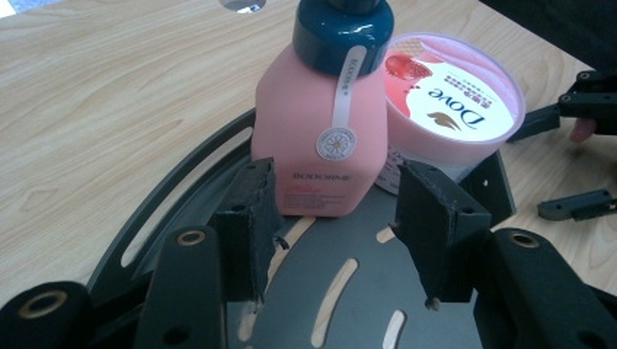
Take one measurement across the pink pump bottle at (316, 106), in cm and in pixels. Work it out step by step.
Real size ≈ 6.2 cm
Edges: (257, 103), (386, 110)
Apparent size = sqrt((386 - 257)^2 + (110 - 103)^2) = 129 px
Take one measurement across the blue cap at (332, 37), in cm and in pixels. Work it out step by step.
Real size ≈ 3.7 cm
Edges: (293, 37), (389, 37)
Apparent size = 389 - 293 = 96 px
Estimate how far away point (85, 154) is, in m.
0.22
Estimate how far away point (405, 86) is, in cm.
18.7
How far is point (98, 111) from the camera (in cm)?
23.6
